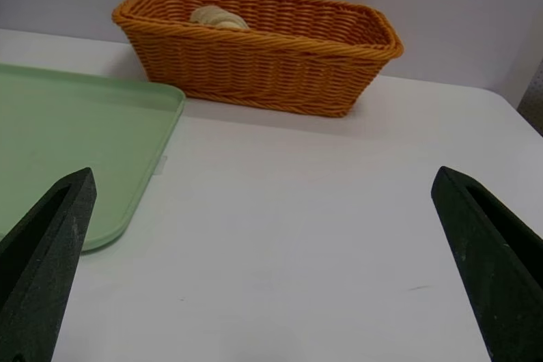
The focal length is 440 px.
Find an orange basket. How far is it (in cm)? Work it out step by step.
Position in the image: (262, 61)
Opposite edges: (119, 27), (383, 67)
Span in pixels = √((383 − 119)² + (67 − 27)²) = 267 px
True span ≈ 26.1 cm
Depth = focal length × true span ÷ span in pixels = 440 × 26.1 ÷ 267 = 43.0 cm
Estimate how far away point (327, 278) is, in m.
0.291
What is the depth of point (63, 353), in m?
0.231
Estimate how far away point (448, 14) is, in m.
0.564
